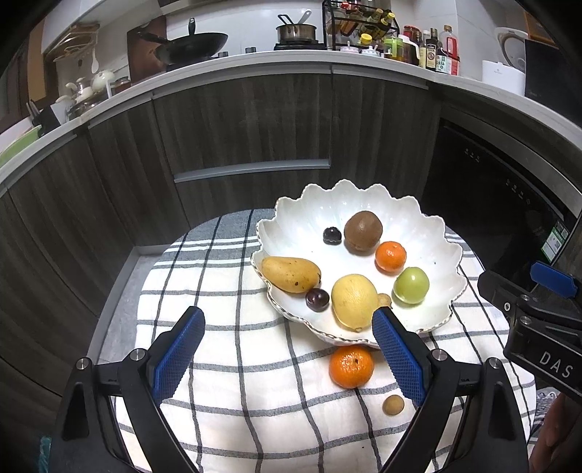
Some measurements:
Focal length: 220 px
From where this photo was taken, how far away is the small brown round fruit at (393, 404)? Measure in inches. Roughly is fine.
7
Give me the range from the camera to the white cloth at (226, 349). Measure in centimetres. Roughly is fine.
24
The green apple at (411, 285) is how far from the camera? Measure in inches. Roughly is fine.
9
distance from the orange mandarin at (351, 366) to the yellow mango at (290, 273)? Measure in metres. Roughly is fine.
0.12
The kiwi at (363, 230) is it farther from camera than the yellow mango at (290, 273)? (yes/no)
yes
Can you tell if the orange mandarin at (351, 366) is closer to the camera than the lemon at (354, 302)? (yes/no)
yes
